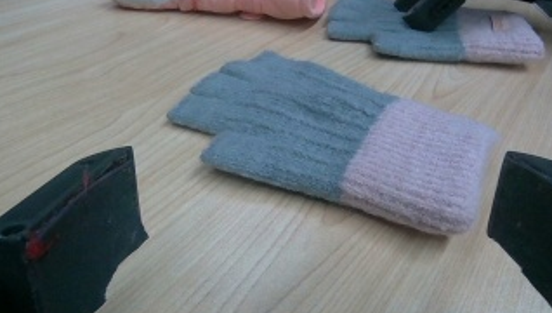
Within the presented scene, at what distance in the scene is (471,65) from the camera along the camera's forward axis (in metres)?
0.271

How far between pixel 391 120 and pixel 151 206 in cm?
11.9

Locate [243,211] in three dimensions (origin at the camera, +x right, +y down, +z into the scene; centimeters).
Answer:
(-1.4, 2.4, 16.4)

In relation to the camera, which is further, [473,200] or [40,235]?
[473,200]

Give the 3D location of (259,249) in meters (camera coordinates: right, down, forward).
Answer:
(-0.006, 0.037, 0.149)

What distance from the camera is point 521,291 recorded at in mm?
138

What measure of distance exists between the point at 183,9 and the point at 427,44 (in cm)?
20.2

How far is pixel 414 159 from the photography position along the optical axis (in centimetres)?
16.5

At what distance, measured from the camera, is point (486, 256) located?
14.9 centimetres

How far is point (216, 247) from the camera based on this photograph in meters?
0.149

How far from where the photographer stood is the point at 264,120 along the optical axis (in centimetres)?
19.5

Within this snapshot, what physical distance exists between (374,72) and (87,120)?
0.184 meters

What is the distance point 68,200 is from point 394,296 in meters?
0.113

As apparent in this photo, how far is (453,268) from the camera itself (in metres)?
0.145

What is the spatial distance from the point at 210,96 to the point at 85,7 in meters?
0.202

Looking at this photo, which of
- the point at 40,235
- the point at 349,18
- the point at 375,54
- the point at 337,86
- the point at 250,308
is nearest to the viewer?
the point at 40,235

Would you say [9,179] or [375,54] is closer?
[9,179]

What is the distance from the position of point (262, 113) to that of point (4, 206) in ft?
0.406

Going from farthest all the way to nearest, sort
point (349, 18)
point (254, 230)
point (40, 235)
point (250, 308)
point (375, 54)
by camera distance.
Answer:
point (349, 18) → point (375, 54) → point (254, 230) → point (250, 308) → point (40, 235)

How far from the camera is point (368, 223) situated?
16.0 cm

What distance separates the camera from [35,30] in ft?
0.965

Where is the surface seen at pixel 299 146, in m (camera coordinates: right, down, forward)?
(0.011, -0.005, 0.179)
